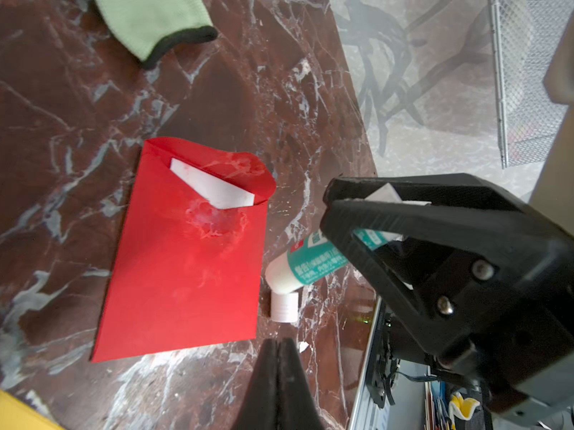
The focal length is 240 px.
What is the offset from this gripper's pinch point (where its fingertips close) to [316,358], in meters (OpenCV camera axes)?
(0.035, 0.096, 0.170)

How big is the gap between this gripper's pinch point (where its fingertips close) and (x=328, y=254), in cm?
5.0

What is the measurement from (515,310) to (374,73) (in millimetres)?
537

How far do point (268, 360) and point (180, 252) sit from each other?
94 mm

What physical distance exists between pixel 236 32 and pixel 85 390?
0.26 m

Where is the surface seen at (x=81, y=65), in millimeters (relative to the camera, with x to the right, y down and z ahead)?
(-106, -72, 120)

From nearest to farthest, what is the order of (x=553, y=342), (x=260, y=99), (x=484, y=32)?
(x=553, y=342)
(x=260, y=99)
(x=484, y=32)

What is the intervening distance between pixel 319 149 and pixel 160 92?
212 millimetres

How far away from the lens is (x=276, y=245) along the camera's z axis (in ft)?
0.76

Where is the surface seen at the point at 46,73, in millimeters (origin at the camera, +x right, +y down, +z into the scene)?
(-113, -62, 109)

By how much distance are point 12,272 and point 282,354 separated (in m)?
0.11

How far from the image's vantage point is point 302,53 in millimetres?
316

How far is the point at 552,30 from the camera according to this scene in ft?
1.07

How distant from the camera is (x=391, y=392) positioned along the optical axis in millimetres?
438

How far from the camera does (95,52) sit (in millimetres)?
125

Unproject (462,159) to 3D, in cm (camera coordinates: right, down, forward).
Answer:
(37.7, -11.1, 53.3)

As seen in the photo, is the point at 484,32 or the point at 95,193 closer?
the point at 95,193

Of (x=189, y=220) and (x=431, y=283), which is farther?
(x=189, y=220)

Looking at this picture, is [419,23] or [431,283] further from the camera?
[419,23]

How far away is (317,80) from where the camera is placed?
34.3cm

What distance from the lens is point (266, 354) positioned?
8.4 cm

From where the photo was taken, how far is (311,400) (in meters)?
0.07

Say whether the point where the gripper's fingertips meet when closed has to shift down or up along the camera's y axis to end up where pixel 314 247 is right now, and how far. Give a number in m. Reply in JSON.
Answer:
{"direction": "up", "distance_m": 0.034}

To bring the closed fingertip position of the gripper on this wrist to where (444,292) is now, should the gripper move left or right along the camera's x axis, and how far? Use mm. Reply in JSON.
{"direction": "right", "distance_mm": 73}

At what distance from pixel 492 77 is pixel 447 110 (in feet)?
0.26

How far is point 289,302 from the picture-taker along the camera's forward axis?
20.4cm

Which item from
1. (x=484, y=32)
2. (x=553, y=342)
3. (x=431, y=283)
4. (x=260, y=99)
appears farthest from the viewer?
(x=484, y=32)
